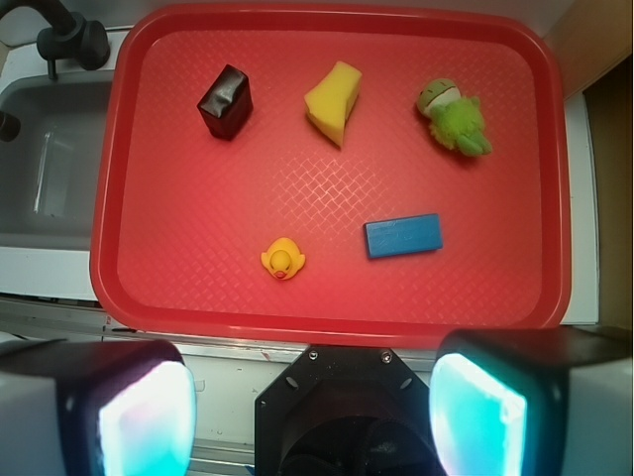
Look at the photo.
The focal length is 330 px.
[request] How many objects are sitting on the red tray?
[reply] There are five objects on the red tray.
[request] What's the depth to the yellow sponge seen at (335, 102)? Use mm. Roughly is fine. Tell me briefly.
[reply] From the viewpoint of this photo, the yellow sponge seen at (335, 102) is 266 mm away.
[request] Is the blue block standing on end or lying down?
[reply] Lying down
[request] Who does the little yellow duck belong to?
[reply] I can't tell from the photo who owns the duck.
